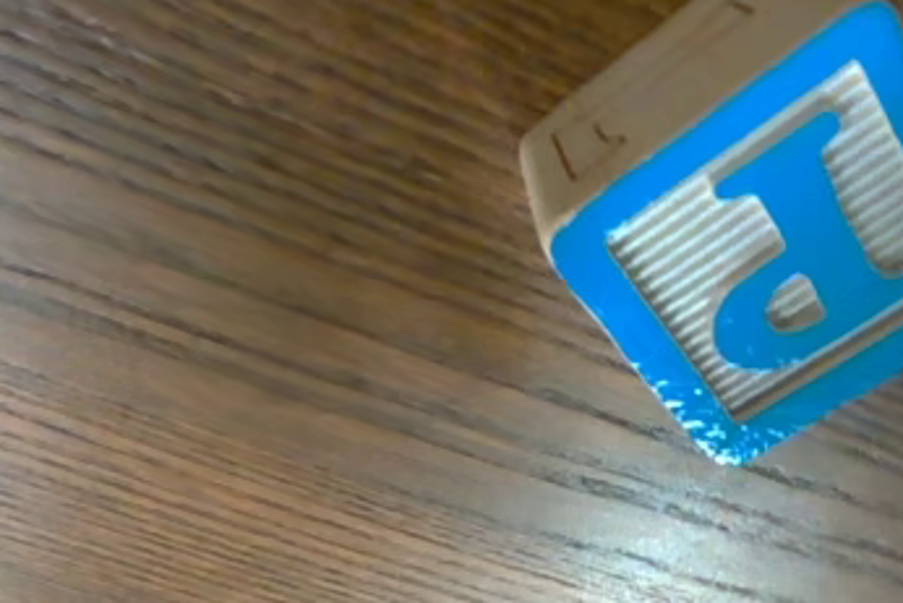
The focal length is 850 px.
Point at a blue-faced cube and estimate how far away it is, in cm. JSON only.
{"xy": [771, 236], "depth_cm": 6.7}
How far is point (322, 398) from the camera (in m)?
0.11
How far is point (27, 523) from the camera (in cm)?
11.9
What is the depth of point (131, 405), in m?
0.11
